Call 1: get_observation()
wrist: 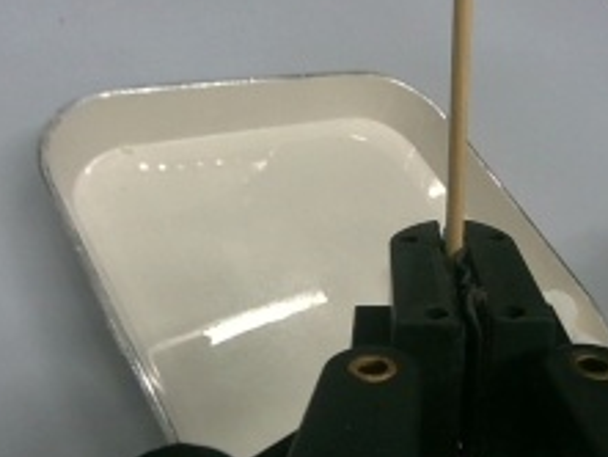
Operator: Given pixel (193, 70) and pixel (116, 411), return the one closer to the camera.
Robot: Pixel (116, 411).
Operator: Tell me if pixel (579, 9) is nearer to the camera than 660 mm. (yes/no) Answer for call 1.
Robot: Yes.
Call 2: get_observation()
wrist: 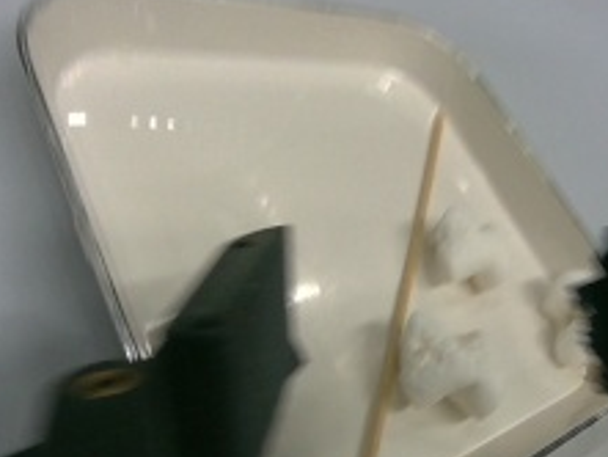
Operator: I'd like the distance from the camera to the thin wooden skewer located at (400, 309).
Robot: 161 mm.
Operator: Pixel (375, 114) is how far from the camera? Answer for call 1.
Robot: 244 mm.
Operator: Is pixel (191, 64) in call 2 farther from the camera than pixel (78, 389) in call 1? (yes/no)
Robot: Yes.
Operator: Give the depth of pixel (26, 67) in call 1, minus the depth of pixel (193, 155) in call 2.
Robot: 41 mm.
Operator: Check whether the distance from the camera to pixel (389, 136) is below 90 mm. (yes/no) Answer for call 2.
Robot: No.
